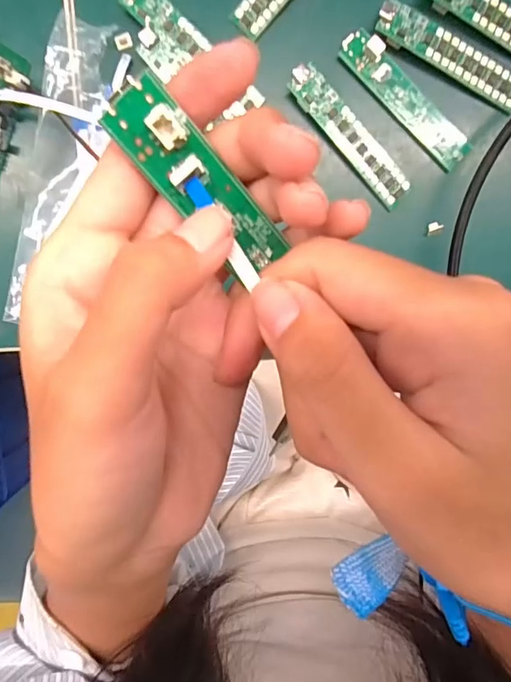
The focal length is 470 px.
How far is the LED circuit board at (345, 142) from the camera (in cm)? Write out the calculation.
Opposite edges: (292, 69), (399, 197)
Physical size ≈ 8.7 cm
Apparent size = sqrt((399 - 292)^2 + (197 - 69)^2) = 167 px
Depth = focal length * physical size / apparent size = 470 * 8.7 / 167 = 24.5 cm
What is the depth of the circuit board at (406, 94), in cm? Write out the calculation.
Opposite edges: (347, 35), (462, 159)
Physical size ≈ 8.7 cm
Apparent size = sqrt((462 - 347)^2 + (159 - 35)^2) = 169 px
Depth = focal length * physical size / apparent size = 470 * 8.7 / 169 = 24.2 cm
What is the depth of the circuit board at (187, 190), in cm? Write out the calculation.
Opposite edges: (119, 91), (268, 264)
Physical size ≈ 5.7 cm
Apparent size = sqrt((268 - 119)^2 + (264 - 91)^2) = 228 px
Depth = focal length * physical size / apparent size = 470 * 5.7 / 228 = 11.8 cm
